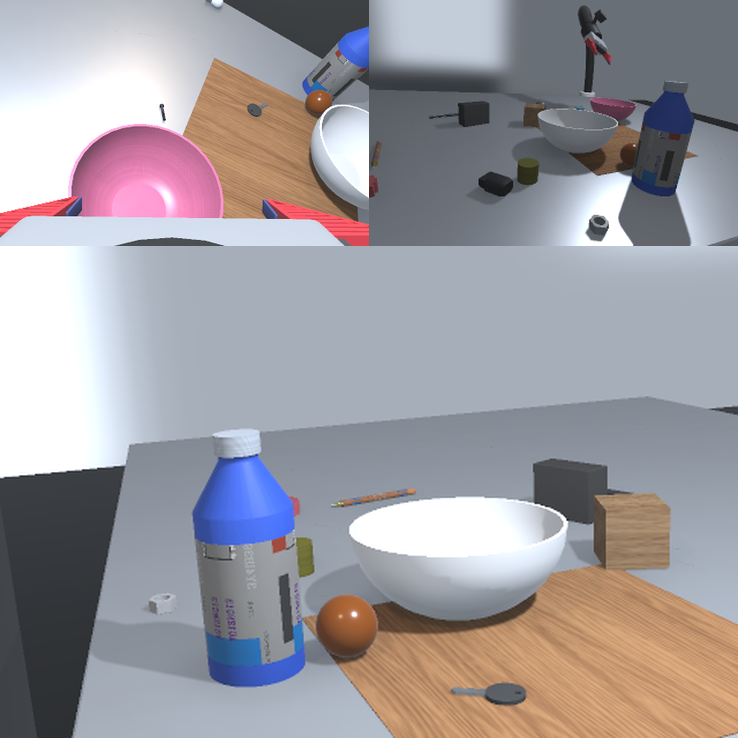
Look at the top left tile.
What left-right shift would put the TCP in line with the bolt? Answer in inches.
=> 0.6 in left
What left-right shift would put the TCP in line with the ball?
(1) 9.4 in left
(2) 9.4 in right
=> 2
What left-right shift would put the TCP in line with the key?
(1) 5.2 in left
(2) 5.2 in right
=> 2
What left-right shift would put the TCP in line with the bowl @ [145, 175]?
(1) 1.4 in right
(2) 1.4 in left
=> 2
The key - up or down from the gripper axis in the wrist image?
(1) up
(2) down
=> 1
